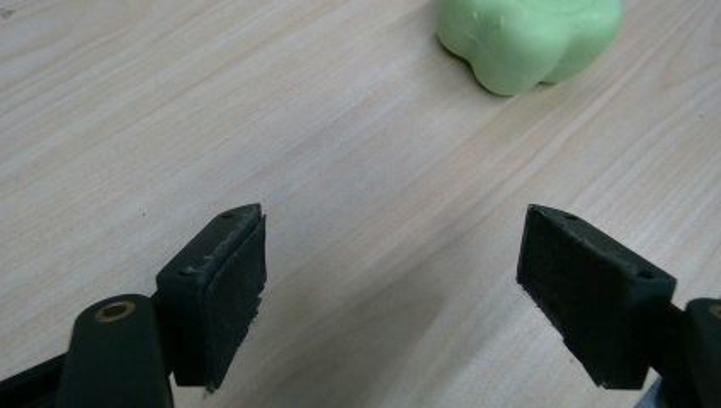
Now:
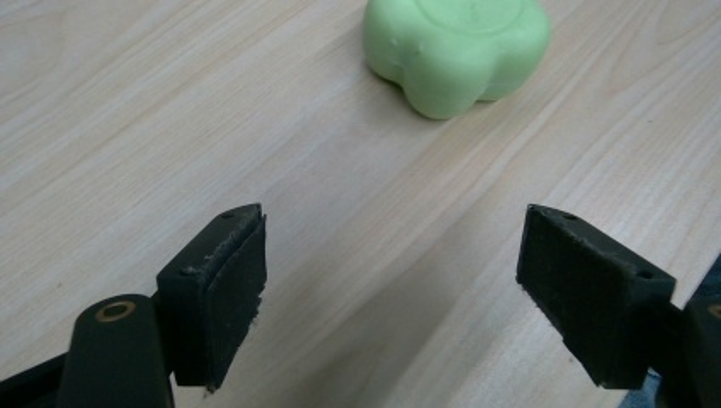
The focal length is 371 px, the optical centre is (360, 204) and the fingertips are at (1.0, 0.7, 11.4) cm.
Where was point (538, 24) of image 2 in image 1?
[613, 9]
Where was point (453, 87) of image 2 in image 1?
[527, 61]
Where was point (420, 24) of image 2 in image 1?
[503, 0]
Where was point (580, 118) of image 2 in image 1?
[635, 107]
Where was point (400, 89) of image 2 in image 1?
[468, 64]
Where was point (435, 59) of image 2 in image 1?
[515, 32]
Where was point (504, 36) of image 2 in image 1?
[581, 16]
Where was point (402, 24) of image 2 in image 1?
out of view
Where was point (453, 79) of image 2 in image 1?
[528, 52]
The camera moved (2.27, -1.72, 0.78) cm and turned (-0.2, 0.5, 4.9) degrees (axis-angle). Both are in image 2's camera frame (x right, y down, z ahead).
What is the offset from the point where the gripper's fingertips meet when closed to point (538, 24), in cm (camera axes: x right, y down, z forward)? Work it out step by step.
In image 1: (613, 9)
Lens distortion: small
Corrected for the turn = (613, 9) rotated by (0.2, -0.5, -4.9) degrees = (591, -12)
Disparity in x = 591 − 538 = 53 px
Pixels from centre = 591 − 360 = 231 px
Depth = (focal length × move right − pixels from centre × move ahead) ÷ disparity = (371 × 2.27 − 231 × 0.78) ÷ 53 = (842.17 − 180.18) ÷ 53 = 661.99 ÷ 53 = 12.5 cm
Right of the camera = (x − centre x) × depth ÷ focal length = (538 − 360) × 12.5 ÷ 371 = 6.0 cm
Down from the camera = (y − centre y) × depth ÷ focal length = (24 − 204) × 12.5 ÷ 371 = -6.1 cm
From the fingertips = (right, down, depth) − fingertips = (6.0, -6.1, 12.5) − (1.0, 0.7, 11.4) = (5.0, -6.8, 1.1) cm
Between the fingers? no
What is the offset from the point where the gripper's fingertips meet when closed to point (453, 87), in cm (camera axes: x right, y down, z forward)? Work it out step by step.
In image 1: (527, 61)
Lens distortion: small
Corrected for the turn = (527, 61) rotated by (0.2, -0.5, -4.9) degrees = (511, 46)
Disparity in x = 511 − 453 = 58 px
Pixels from centre = 511 − 360 = 151 px
Depth = (focal length × move right − pixels from centre × move ahead) ÷ disparity = (371 × 2.27 − 151 × 0.78) ÷ 58 = (842.17 − 117.78) ÷ 58 = 724.39 ÷ 58 = 12.5 cm
Right of the camera = (x − centre x) × depth ÷ focal length = (453 − 360) × 12.5 ÷ 371 = 3.1 cm
Down from the camera = (y − centre y) × depth ÷ focal length = (87 − 204) × 12.5 ÷ 371 = -3.9 cm
From the fingertips = (right, down, depth) − fingertips = (3.1, -3.9, 12.5) − (1.0, 0.7, 11.4) = (2.1, -4.6, 1.1) cm
Between the fingers? no
